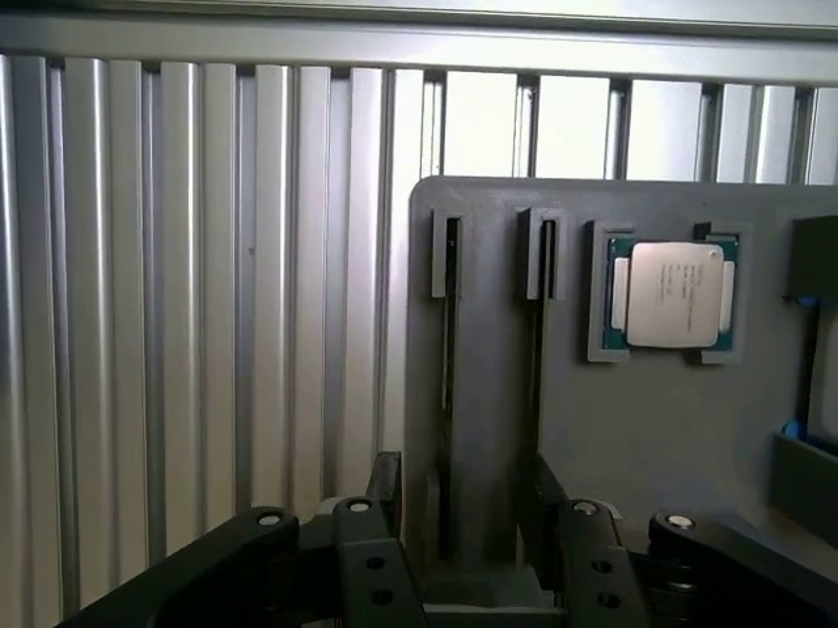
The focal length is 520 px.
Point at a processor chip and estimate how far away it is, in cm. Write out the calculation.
Pixel: (676, 278)
Edge pixels: (670, 242), (670, 347)
Size in pixels = 347 - 242 = 105 px
Physical size: about 4.2 cm
Distance = focal length * physical size / size in pixels = 520 * 4.2 / 105 = 20.8 cm
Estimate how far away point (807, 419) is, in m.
0.223
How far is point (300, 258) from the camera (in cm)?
22.6
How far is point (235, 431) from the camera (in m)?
0.231
